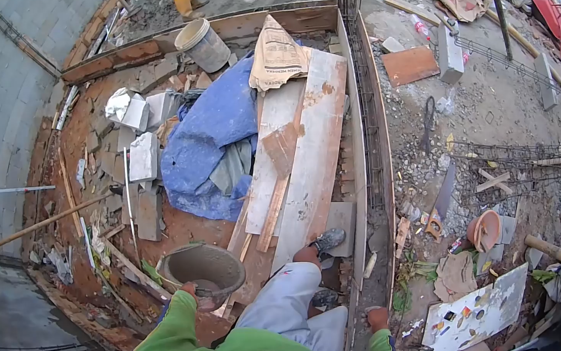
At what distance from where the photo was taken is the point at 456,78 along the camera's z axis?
1.343 meters

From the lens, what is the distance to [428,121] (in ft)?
4.491

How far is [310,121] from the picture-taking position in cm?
131.5

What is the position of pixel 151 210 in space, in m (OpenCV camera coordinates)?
(-0.890, 0.280, 1.464)

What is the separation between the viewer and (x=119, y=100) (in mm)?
1311

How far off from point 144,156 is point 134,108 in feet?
1.127

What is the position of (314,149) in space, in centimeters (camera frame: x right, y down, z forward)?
(19.2, -14.1, 130.2)

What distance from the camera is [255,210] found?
1.302 metres

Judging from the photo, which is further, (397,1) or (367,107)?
(397,1)

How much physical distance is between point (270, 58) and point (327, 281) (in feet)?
4.487

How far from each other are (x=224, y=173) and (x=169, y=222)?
593 mm

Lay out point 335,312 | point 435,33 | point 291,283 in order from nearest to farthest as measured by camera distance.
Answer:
point 291,283 < point 335,312 < point 435,33

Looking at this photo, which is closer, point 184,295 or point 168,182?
point 184,295

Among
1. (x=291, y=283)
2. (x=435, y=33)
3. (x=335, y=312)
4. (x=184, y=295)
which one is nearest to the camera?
(x=184, y=295)

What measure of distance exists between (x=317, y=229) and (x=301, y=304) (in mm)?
673

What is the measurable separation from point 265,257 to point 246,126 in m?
0.751

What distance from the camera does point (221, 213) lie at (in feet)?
4.809

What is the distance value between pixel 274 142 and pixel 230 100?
1.253 feet

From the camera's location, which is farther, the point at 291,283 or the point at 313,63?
the point at 313,63

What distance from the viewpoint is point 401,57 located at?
145.2cm

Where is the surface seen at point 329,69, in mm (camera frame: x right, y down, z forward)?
(309, -638, 1320)

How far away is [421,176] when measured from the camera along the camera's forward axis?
1.333 meters

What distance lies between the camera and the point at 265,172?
1313 millimetres
